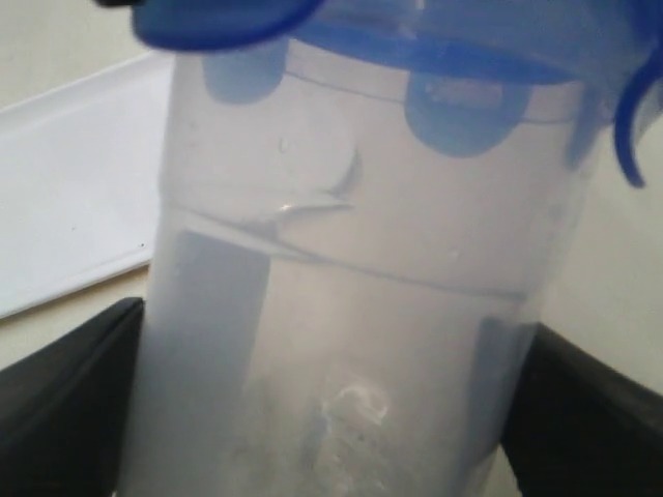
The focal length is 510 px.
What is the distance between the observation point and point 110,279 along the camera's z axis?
0.243 m

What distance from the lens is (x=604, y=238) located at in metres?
0.191
